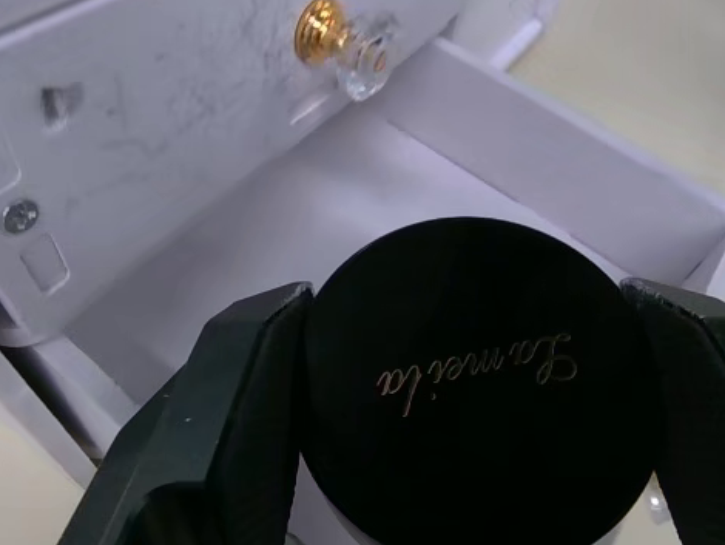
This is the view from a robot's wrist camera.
- the black compact at (477, 392) distance from lens: 8.0 cm
- distance from camera to point (434, 119): 20.8 cm
- more remote of point (79, 420) and point (65, 47): point (79, 420)
- range the black compact at (477, 392) to point (65, 47): 7.7 cm
- point (236, 332) distance from lens: 7.7 cm
- point (269, 314) depth estimate: 8.2 cm
